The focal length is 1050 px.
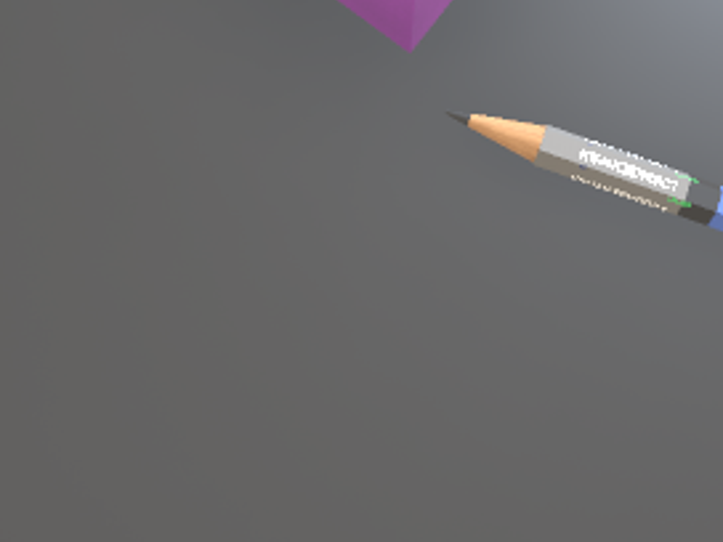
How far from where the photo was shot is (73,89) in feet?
0.789

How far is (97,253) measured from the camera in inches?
9.26

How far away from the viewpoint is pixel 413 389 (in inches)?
9.06

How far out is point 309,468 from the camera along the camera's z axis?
0.228 meters

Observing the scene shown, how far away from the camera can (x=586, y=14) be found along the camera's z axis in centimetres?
24.2

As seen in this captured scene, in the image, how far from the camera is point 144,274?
0.234 metres

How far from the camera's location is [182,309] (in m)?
0.233

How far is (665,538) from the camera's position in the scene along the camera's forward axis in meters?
0.225

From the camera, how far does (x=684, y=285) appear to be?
9.15 inches
